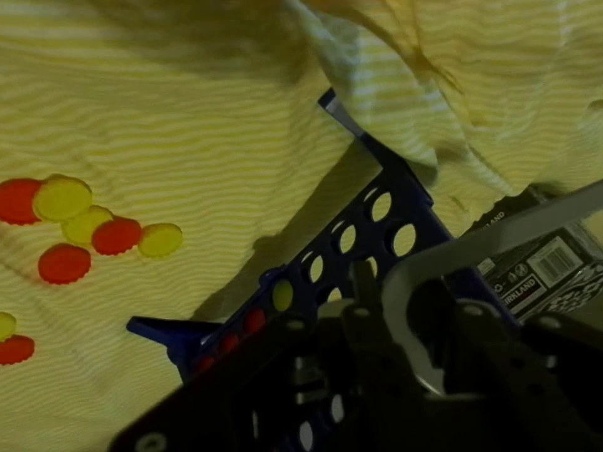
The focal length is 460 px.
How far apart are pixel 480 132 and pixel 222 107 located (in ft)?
0.582

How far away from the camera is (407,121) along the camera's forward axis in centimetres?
27.0

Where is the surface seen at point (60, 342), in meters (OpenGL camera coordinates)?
(-0.196, -0.095, -0.380)

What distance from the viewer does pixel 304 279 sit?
345 millimetres

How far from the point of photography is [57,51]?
0.179m

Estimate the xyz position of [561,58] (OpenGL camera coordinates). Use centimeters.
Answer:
(17.0, 10.9, -29.7)

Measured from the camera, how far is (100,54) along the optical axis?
0.614 ft

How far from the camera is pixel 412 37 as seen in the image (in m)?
0.258

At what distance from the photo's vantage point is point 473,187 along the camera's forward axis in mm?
382

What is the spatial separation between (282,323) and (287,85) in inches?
6.11

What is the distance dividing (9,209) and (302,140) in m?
0.182

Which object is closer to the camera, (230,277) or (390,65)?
(390,65)

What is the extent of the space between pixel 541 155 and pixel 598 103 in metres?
0.075

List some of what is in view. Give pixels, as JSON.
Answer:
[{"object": "hanger", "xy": [536, 220]}]

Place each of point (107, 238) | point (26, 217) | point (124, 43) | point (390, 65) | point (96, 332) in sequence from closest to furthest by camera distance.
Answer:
1. point (124, 43)
2. point (390, 65)
3. point (26, 217)
4. point (107, 238)
5. point (96, 332)

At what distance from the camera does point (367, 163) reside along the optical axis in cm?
33.5

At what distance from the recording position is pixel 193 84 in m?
0.218

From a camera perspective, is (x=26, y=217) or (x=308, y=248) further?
(x=308, y=248)
